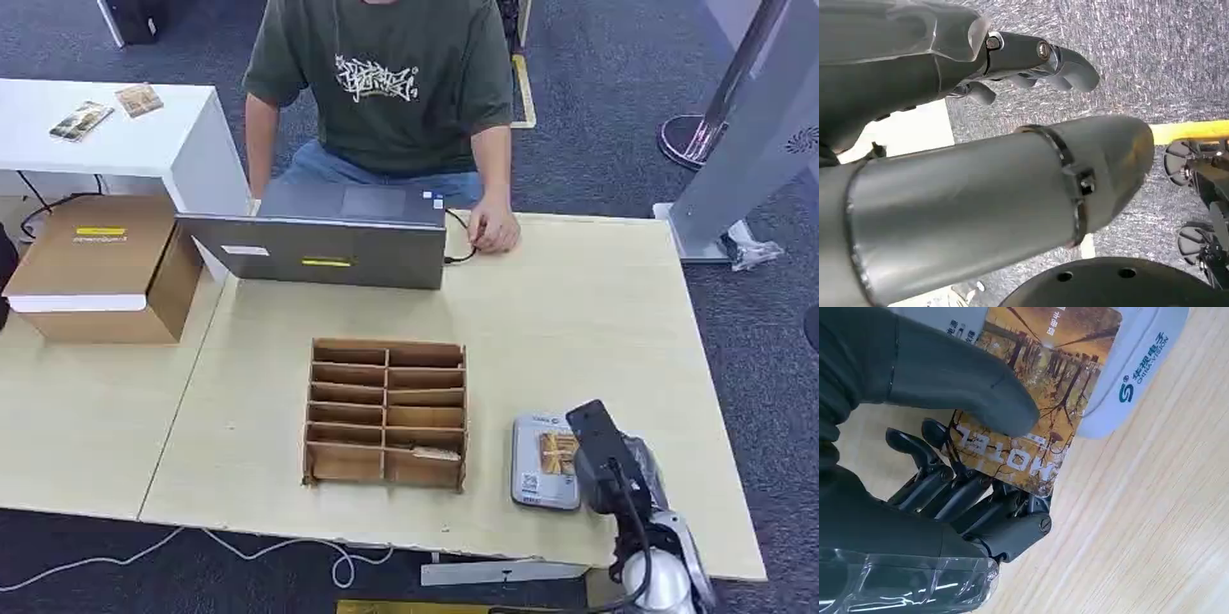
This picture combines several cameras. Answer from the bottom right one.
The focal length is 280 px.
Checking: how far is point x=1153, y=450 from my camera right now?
Roughly 18 centimeters
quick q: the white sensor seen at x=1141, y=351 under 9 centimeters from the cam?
No
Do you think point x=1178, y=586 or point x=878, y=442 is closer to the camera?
Point x=878, y=442
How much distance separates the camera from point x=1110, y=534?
Roughly 20 centimeters
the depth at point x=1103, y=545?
Roughly 20 centimeters
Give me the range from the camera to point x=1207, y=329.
Roughly 15 centimeters
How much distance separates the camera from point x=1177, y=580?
Roughly 22 centimeters
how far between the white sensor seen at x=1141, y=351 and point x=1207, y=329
Roughly 6 centimeters
